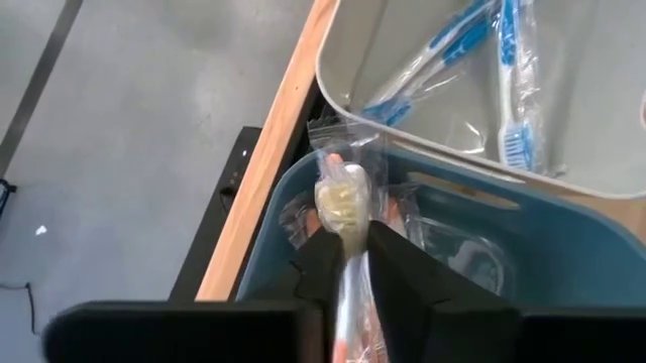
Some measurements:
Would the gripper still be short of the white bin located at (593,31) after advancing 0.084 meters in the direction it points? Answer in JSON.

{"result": true}

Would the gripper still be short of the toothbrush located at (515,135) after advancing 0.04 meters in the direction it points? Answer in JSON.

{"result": true}

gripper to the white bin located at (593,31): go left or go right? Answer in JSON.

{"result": "right"}

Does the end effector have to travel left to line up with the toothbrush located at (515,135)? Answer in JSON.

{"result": false}

